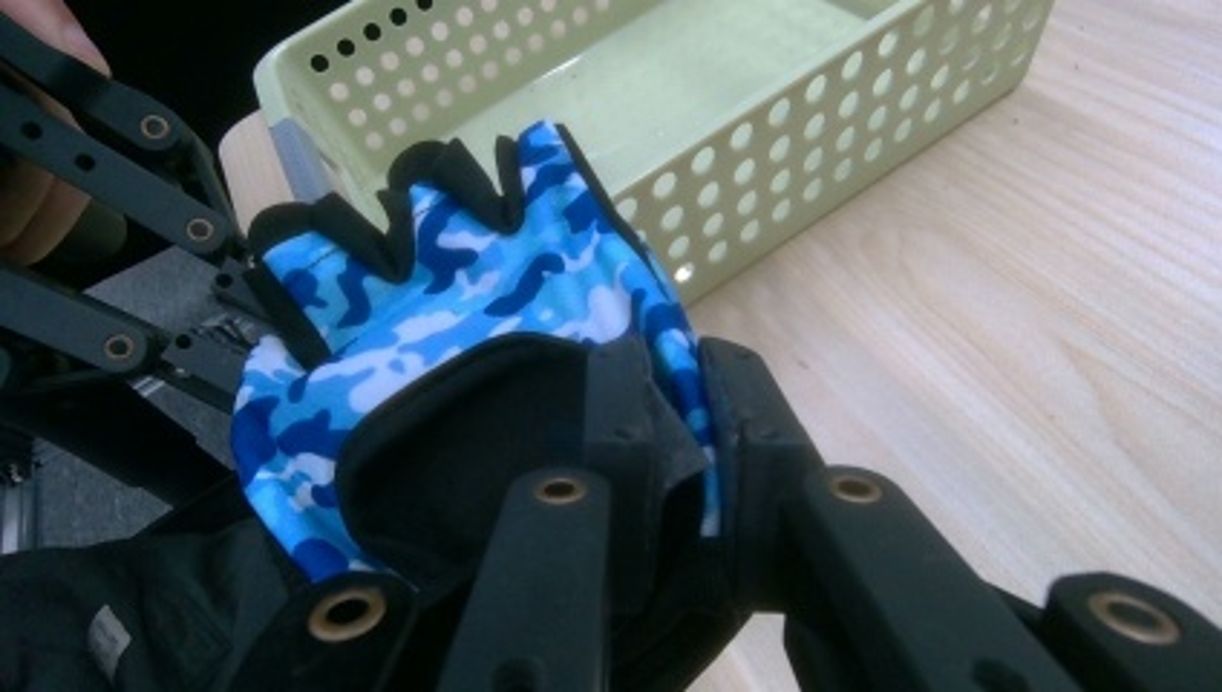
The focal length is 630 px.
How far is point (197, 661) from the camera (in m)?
0.323
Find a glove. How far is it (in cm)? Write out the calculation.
Position in the image: (505, 281)
Opposite edges: (234, 422), (668, 282)
Apparent size = √((668 - 234)² + (422 - 282)²) = 456 px
True size ≈ 7.0 cm
Depth = focal length × true size / apparent size = 630 × 7.0 / 456 = 9.7 cm
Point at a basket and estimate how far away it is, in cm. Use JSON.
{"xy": [739, 108], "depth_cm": 18.9}
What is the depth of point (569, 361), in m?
0.096
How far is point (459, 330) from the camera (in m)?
0.100
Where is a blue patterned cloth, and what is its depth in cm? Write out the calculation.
Position in the image: (557, 281)
Opposite edges: (234, 422), (663, 278)
Apparent size = √((663 - 234)² + (422 - 278)²) = 453 px
True size ≈ 7.0 cm
Depth = focal length × true size / apparent size = 630 × 7.0 / 453 = 9.7 cm
